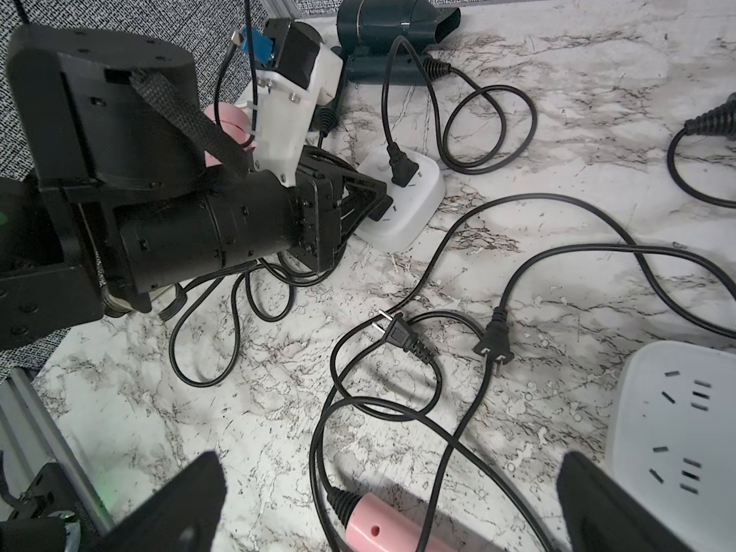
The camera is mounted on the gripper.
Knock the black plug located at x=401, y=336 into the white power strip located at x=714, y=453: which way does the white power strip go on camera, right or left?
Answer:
right
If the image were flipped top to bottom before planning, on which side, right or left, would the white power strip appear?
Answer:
right
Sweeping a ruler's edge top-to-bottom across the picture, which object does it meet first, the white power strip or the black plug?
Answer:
the black plug
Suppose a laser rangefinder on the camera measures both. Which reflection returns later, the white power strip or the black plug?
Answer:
the black plug
